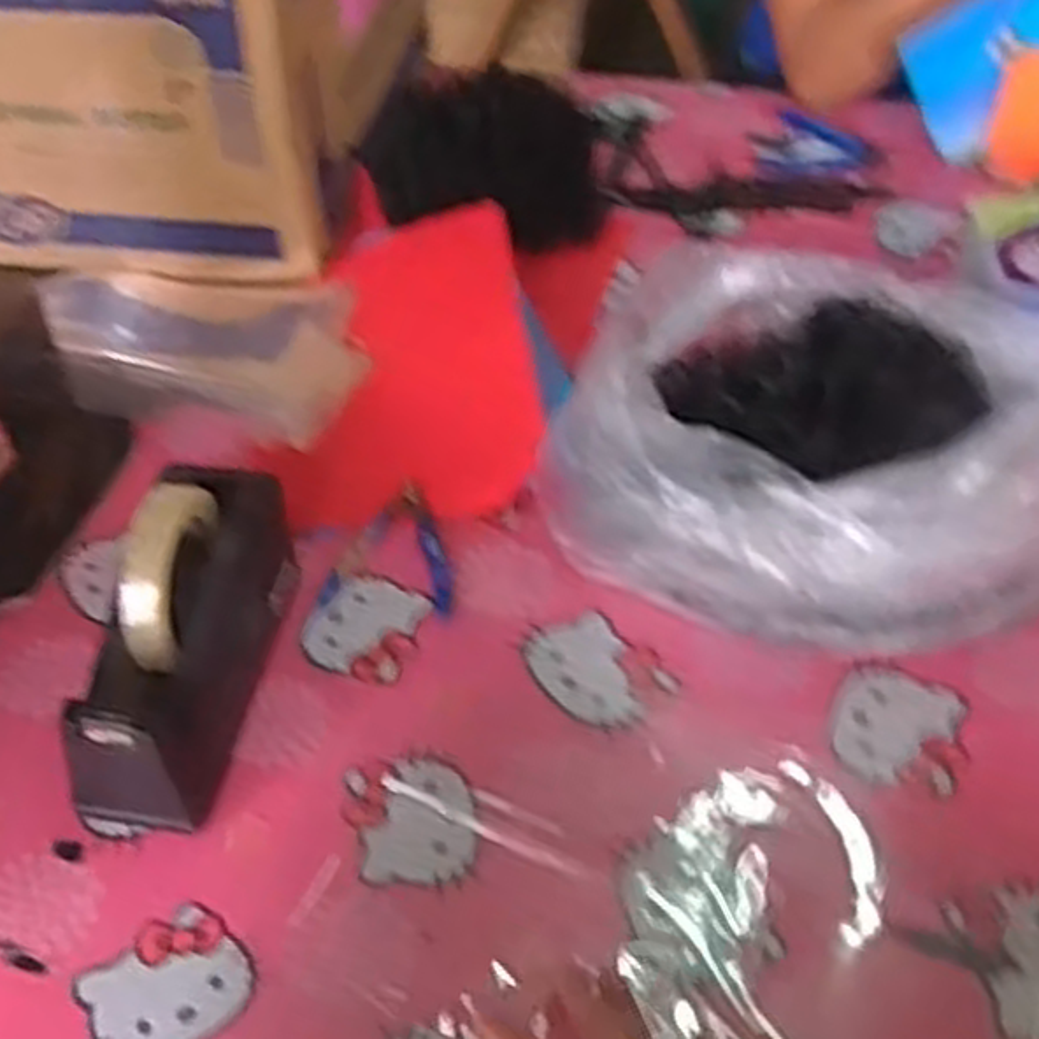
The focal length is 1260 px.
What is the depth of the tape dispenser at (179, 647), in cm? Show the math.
Opposite edges: (243, 470), (117, 824)
True size ≈ 21.1 cm
Size in pixels = √((243 − 117)² + (824 − 470)²) = 376 px
Distance from the camera = focal length × true size ÷ size in pixels = 1260 × 21.1 ÷ 376 = 70.7 cm
